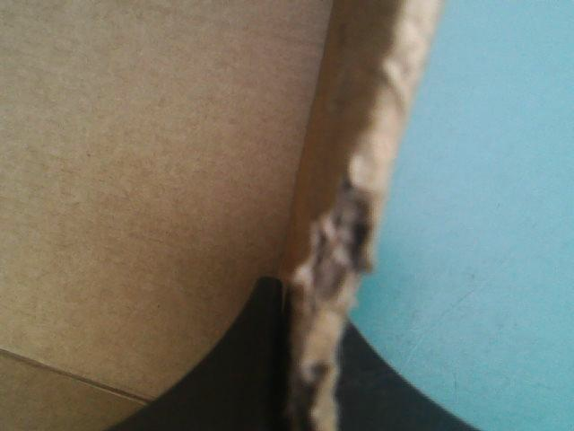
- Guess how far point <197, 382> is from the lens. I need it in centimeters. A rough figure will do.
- about 7 centimeters
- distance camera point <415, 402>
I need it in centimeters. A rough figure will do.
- about 7 centimeters
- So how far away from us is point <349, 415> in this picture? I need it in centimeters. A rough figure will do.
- about 6 centimeters
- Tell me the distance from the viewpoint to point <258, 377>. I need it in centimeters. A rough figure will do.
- about 7 centimeters
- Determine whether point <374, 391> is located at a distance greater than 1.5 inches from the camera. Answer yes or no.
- yes
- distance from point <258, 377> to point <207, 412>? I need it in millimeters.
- about 13 millimeters
